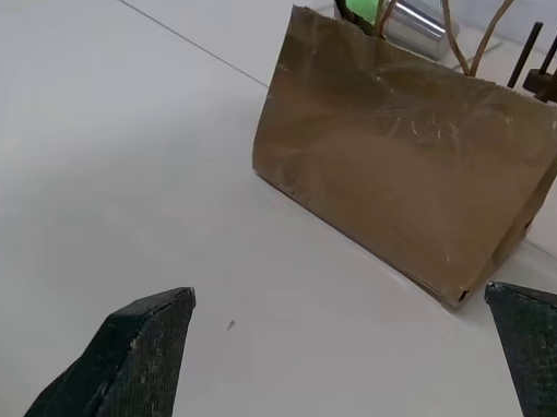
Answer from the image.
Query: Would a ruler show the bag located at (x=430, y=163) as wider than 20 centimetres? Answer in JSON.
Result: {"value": false}
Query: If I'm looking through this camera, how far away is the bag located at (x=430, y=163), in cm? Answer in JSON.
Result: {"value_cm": 26.4}
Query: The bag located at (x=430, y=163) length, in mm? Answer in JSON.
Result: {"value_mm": 201}
